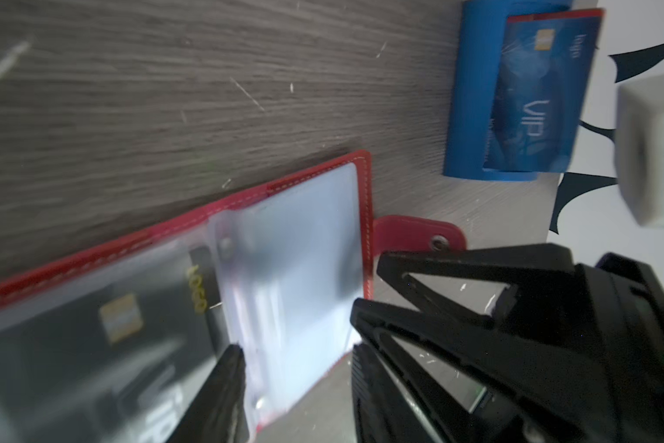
**Question:** If we cropped this photo down to only its left half, would the part of the blue stand located at (474, 82) still be in it?
[A] yes [B] no
**Answer:** [B] no

**Question:** Taking max over x of the image's centre point and the blue VIP card located at (533, 96), which would be picked, the centre or the object?
[A] the centre [B] the object
**Answer:** [B] the object

**Question:** If the gripper sweeps from the far left of the camera view to the far right, does it pass the blue VIP card located at (533, 96) after or before passing its current position?
[A] after [B] before
**Answer:** [A] after

**Question:** If the camera pans steadily, which direction, right or left, makes the red card located at (555, 14) drop out of view soonest?
[A] left [B] right
**Answer:** [A] left

